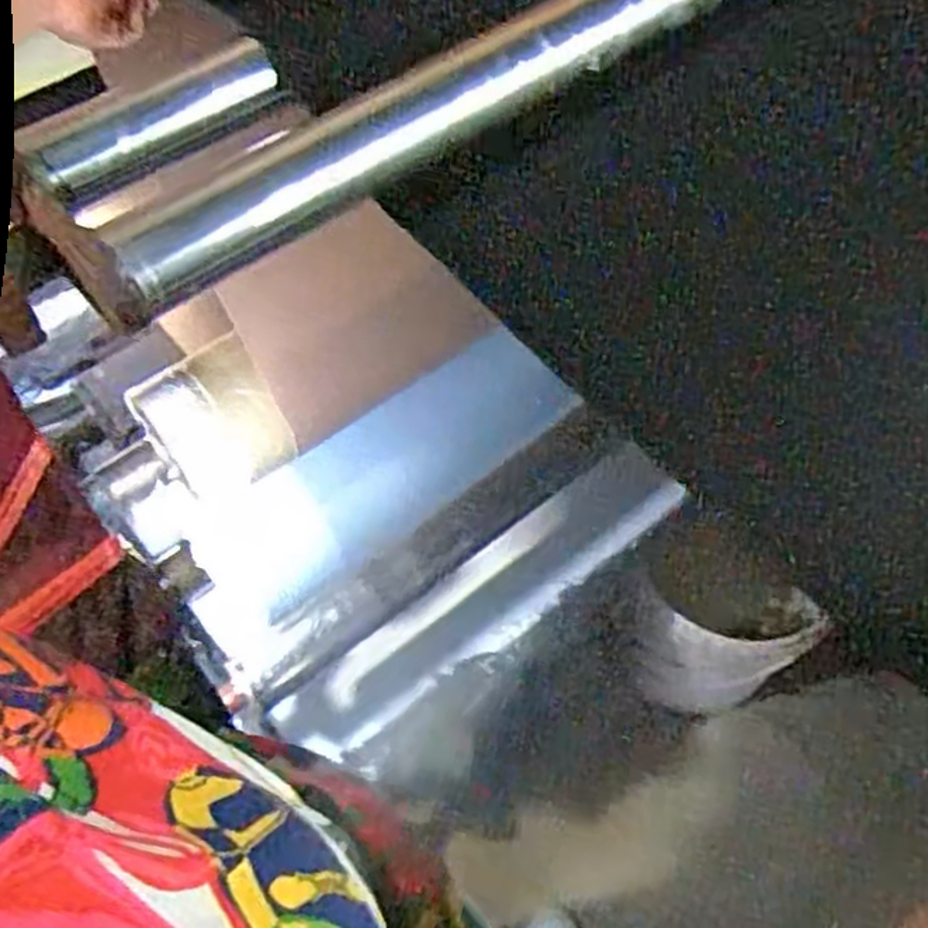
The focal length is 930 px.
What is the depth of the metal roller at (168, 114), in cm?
51.6
